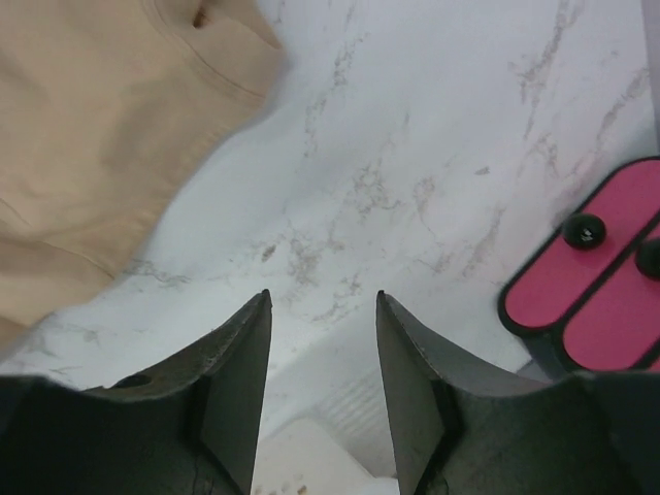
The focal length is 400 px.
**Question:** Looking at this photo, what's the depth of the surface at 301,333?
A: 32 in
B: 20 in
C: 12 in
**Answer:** C

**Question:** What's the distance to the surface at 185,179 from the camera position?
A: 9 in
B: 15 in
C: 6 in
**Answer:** A

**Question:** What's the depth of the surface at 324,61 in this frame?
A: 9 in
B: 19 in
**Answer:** A

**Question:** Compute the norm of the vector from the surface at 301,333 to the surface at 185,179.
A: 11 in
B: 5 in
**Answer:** B

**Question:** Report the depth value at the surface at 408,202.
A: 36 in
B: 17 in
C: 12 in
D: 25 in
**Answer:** C

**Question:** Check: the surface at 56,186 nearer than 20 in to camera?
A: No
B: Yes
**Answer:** B

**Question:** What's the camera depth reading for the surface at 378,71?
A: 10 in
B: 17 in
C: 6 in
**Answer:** A

